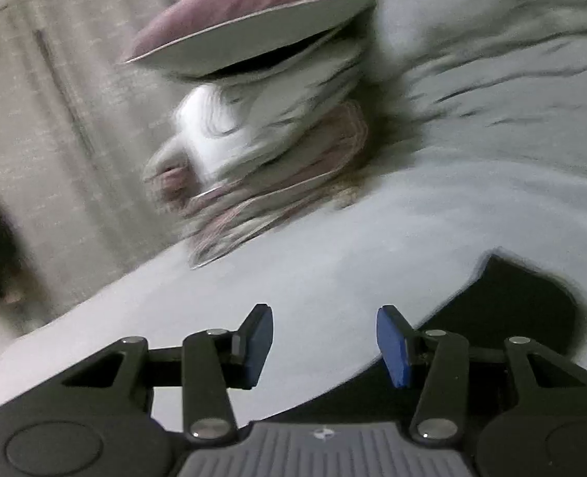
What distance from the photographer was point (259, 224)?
77.2 cm

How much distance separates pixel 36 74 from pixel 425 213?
283.5 cm

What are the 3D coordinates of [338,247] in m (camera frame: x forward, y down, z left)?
(0.440, 0.010, -0.052)

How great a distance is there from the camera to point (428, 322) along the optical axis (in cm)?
22.2

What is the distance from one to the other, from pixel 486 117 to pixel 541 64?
0.116 metres

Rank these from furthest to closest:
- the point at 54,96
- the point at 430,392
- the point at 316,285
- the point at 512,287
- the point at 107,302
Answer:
the point at 54,96 → the point at 107,302 → the point at 316,285 → the point at 512,287 → the point at 430,392

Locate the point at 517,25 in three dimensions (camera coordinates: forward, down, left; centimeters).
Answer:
(24.1, -17.4, -18.0)

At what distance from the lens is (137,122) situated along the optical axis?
2.229 meters

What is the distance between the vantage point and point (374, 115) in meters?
0.709

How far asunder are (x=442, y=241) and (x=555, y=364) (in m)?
0.234

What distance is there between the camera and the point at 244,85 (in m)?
0.673

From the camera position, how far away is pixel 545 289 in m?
0.176

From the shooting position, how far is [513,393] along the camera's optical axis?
6.3 cm

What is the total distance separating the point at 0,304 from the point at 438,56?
311.5cm

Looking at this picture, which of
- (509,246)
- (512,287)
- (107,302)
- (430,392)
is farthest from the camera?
(107,302)

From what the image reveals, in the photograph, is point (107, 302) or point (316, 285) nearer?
point (316, 285)

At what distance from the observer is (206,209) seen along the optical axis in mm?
816

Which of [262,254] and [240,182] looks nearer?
[262,254]

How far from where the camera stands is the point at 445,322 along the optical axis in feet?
0.687

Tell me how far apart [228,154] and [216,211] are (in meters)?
0.178

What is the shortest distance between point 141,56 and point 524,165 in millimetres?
532

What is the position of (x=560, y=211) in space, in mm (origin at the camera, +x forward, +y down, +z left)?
(213, -17, -177)

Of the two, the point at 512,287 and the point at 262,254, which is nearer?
the point at 512,287
